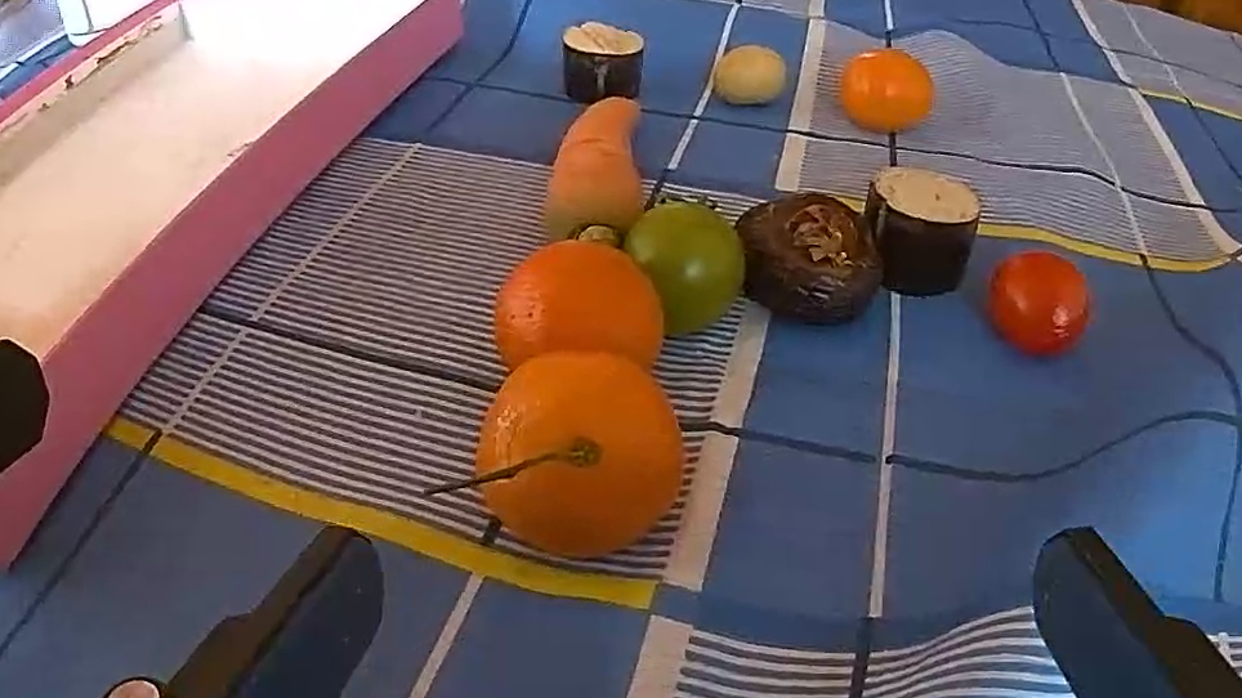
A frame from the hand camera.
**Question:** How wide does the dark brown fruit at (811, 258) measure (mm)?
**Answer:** 36 mm

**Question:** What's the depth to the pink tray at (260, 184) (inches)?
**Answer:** 8.5 in

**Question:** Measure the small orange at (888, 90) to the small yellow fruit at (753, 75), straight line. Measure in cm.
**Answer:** 5.4 cm

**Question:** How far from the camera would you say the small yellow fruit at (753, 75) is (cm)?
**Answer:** 30.5 cm

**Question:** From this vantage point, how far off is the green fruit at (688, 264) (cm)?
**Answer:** 19.5 cm

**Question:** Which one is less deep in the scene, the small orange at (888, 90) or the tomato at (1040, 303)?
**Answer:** the tomato

